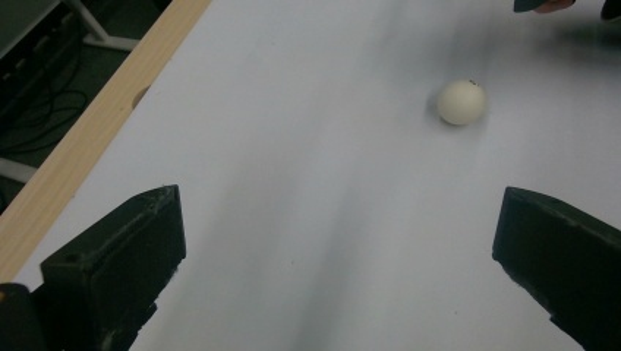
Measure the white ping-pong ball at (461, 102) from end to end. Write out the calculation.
Physical span ≈ 3.8 cm
Endpoints: (461, 81), (461, 125)
Span in the image = 125 - 81 = 44 px
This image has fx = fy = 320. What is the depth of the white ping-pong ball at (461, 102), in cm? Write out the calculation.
Depth = focal length · physical span / span in the image = 320 · 3.8 / 44 = 27.6 cm
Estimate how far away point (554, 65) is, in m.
0.316
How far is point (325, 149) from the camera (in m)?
0.311
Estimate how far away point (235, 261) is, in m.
0.272
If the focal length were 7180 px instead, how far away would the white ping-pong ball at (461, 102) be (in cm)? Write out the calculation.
Depth = focal length · physical span / span in the image = 7180 · 3.8 / 44 = 620.1 cm
